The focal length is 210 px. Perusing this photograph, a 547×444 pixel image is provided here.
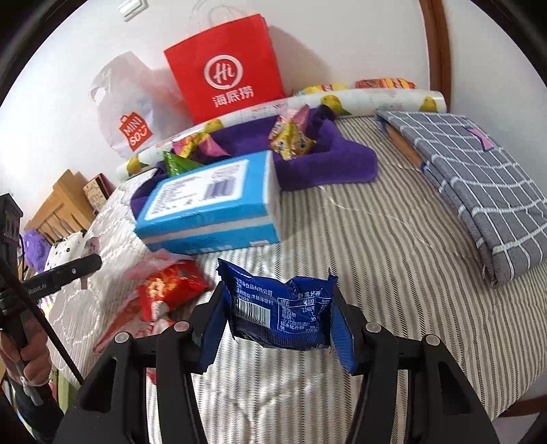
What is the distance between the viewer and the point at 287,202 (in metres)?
0.246

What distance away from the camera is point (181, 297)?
170 millimetres

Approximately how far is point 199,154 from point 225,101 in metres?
0.174

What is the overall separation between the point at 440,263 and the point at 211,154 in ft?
1.228

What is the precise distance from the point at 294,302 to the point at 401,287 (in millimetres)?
107

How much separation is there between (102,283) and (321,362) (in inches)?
12.51

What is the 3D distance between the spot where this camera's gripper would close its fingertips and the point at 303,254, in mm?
69

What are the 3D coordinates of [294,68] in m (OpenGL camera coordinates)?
(0.045, 0.437, -0.435)

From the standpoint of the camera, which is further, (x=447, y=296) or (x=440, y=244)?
(x=440, y=244)

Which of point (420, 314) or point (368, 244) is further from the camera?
point (368, 244)

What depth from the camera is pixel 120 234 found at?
0.992ft

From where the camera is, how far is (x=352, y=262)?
17.4 centimetres

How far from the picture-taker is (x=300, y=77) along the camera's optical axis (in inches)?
17.85

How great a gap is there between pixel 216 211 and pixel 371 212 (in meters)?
0.155

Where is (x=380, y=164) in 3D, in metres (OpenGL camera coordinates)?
(0.143, 0.095, -0.258)

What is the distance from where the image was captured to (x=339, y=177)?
242 mm

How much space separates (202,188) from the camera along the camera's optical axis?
19.7cm

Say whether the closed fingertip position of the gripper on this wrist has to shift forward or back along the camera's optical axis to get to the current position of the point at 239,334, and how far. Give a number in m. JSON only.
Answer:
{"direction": "back", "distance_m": 0.026}

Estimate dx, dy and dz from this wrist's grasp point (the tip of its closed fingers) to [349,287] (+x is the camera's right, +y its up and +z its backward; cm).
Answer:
(5.7, -0.8, -3.1)

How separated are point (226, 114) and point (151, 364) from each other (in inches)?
17.95

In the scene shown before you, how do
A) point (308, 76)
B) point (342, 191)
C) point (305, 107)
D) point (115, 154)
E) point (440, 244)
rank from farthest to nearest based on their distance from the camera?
point (115, 154) → point (308, 76) → point (305, 107) → point (342, 191) → point (440, 244)

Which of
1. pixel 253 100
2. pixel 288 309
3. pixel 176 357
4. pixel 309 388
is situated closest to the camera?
pixel 176 357

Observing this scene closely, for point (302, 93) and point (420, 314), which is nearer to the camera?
point (420, 314)

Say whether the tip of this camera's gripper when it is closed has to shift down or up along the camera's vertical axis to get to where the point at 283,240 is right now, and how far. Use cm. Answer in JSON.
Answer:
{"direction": "up", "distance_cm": 2.9}

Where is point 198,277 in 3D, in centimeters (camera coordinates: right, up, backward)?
(-7.7, -4.4, -18.9)

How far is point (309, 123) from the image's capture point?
31.5cm

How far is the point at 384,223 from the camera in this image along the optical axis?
0.193 m
